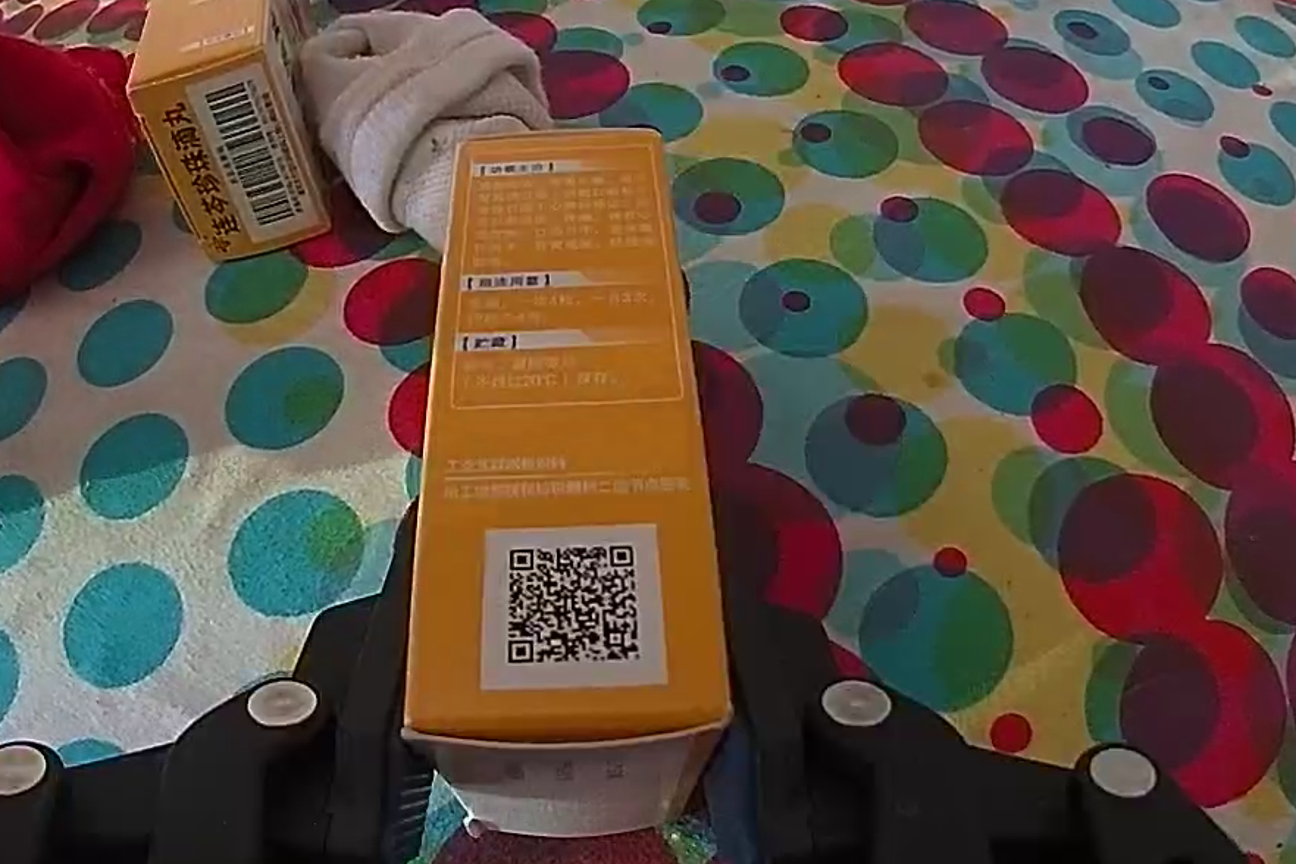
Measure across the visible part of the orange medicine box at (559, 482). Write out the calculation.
Physical span ≈ 2.9 cm
Endpoints: (423, 482), (707, 482)
Span in the image = 707 - 423 = 284 px
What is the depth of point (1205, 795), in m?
0.10
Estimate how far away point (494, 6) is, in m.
0.26
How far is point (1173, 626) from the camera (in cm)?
11.5
